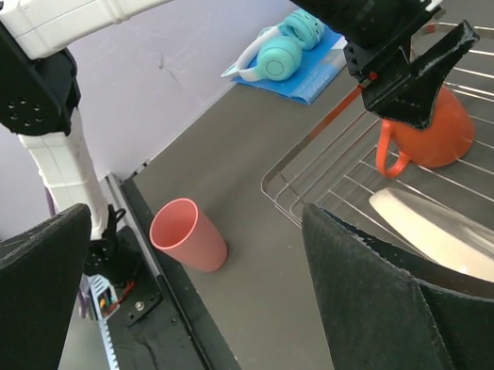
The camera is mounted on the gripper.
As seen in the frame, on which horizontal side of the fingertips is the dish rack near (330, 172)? right
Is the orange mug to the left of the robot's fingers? no
